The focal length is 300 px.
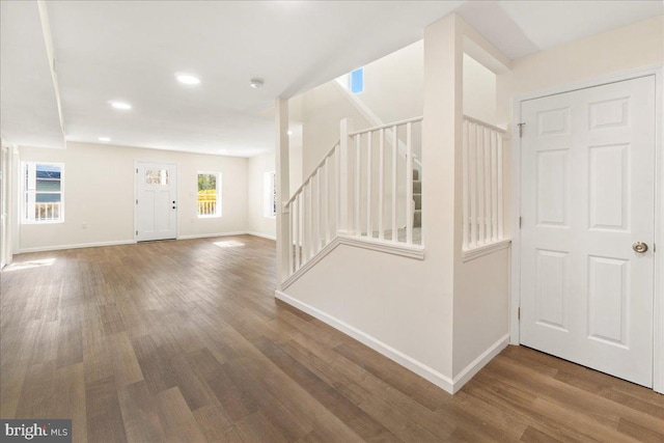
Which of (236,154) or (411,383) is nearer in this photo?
(411,383)

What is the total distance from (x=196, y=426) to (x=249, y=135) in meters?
5.13

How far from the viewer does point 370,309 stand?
2373 mm

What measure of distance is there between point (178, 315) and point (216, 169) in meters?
6.41

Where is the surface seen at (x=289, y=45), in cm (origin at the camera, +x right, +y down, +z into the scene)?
(-32, -134, 226)

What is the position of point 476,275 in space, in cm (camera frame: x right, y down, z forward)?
(100, 37, 205)

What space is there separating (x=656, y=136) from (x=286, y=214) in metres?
3.02

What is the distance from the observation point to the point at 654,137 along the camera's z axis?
1803 millimetres

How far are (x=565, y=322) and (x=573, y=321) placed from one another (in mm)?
46

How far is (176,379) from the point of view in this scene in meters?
1.93

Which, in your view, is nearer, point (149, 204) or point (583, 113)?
point (583, 113)

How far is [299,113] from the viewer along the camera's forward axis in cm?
462

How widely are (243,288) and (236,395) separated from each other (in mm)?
2141

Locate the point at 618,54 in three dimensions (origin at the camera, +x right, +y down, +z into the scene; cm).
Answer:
(186, -108, 193)

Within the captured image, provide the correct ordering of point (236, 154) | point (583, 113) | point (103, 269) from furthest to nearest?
point (236, 154) > point (103, 269) > point (583, 113)

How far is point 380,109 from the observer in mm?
4457

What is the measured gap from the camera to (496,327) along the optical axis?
7.51ft

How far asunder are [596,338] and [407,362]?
131 centimetres

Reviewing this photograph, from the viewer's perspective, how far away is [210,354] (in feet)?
7.35

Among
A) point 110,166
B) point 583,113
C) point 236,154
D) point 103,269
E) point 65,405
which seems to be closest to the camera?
point 65,405

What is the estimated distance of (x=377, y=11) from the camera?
1.84 m

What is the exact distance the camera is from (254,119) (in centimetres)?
458

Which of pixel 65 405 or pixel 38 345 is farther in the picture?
pixel 38 345
